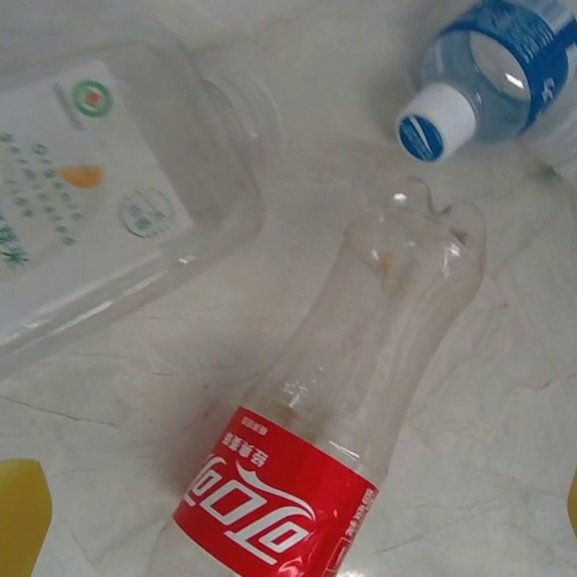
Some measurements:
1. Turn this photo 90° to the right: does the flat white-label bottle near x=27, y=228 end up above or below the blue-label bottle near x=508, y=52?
above
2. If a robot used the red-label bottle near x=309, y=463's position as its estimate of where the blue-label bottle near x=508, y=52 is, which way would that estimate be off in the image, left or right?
left
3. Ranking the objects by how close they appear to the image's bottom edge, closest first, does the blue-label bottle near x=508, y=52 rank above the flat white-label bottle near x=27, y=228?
no
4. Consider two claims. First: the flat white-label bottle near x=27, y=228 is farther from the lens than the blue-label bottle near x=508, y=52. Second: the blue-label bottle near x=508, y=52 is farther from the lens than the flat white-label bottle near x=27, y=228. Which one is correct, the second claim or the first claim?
the second claim
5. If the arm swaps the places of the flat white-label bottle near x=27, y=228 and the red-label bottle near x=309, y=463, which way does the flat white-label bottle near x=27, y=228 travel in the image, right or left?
right
